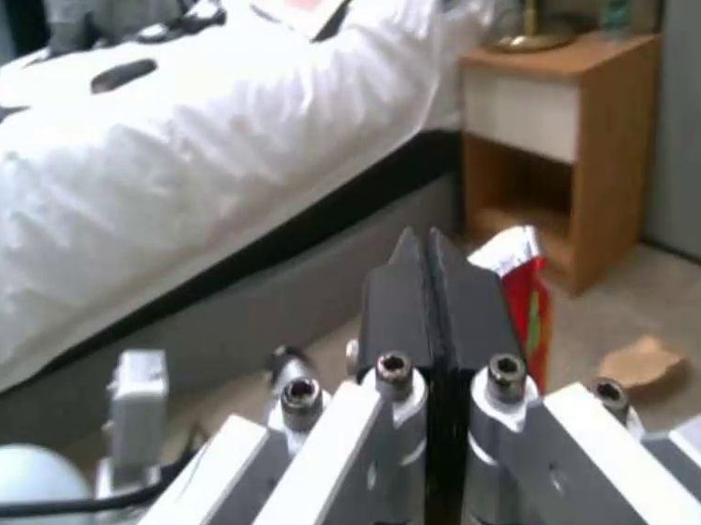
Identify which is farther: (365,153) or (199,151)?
(365,153)

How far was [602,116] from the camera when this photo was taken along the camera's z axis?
1.009 metres

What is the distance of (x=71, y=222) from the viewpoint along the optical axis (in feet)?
2.852

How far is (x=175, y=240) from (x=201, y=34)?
0.692 meters

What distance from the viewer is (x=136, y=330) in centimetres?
100.4

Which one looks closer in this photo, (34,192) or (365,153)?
(34,192)

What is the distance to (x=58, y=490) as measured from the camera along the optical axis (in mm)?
292

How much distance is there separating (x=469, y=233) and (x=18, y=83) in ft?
4.335

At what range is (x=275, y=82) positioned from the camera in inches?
40.39

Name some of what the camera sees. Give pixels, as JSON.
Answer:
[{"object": "small red wrapper", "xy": [523, 293]}]

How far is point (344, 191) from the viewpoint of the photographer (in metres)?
1.183

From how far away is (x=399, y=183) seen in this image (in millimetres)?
1276

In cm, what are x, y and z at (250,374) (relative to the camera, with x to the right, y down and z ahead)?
(-25.4, 21.2, 116.4)

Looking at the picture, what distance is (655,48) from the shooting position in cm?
105.1

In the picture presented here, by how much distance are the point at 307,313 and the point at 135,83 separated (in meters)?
0.556

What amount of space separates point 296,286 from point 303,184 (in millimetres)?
197

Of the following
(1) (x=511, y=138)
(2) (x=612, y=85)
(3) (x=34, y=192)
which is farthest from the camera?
(1) (x=511, y=138)

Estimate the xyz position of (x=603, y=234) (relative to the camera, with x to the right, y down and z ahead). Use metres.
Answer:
(0.661, -0.056, 1.137)
